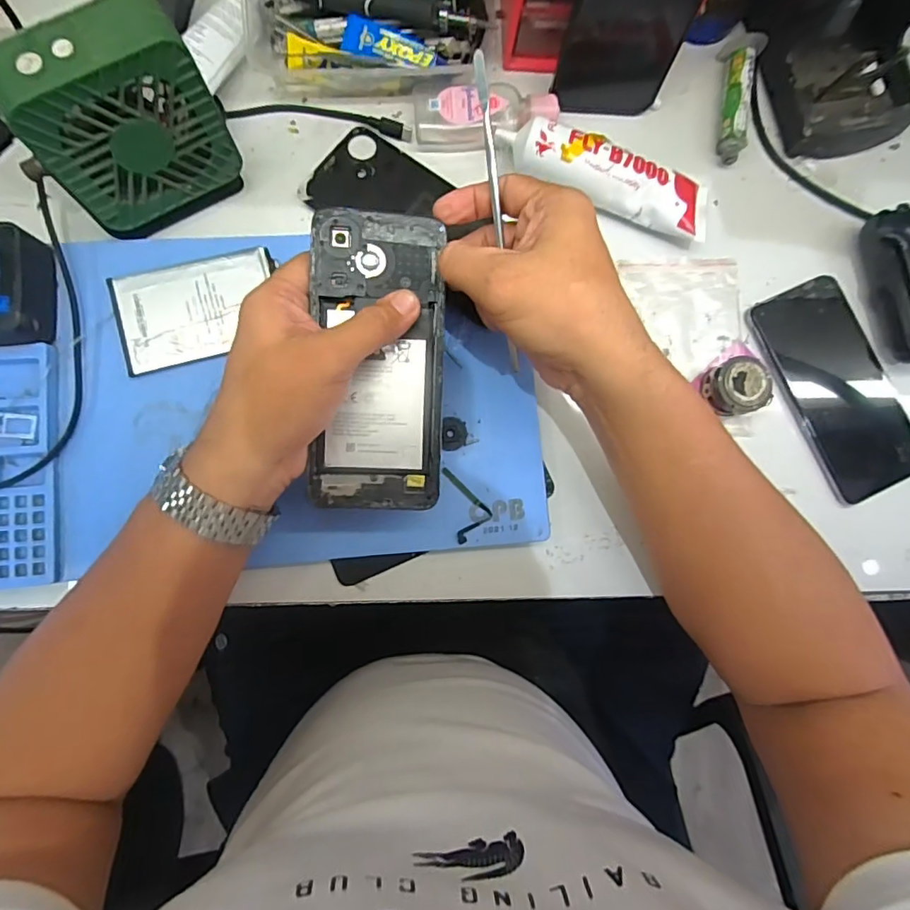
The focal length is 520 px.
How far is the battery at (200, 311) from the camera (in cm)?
34.2
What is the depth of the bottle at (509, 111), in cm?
37.5
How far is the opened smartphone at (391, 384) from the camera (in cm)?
30.3
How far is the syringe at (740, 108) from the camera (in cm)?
39.0
